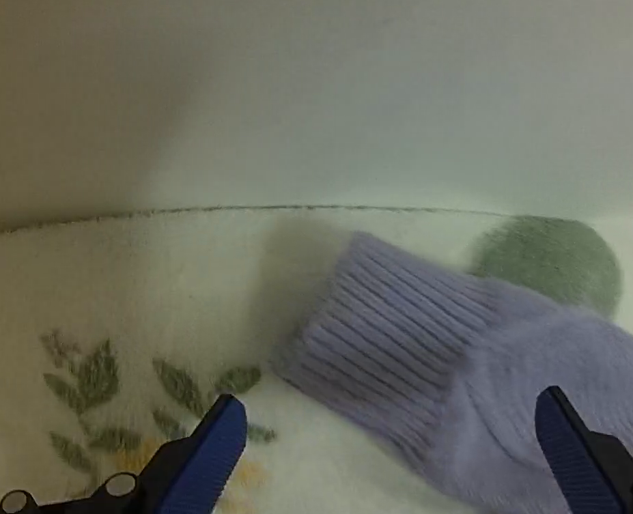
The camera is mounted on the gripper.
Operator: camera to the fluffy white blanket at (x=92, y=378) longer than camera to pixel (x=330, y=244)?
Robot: No.
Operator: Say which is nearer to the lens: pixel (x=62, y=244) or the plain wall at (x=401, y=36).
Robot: The plain wall at (x=401, y=36).
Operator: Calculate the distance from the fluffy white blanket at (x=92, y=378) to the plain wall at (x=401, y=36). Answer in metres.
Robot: 0.139 metres.
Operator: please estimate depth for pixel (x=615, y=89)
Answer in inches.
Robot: 4.7 inches.
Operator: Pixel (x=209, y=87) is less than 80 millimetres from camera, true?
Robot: No.
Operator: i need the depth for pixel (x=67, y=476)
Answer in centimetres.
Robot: 10.5 centimetres.
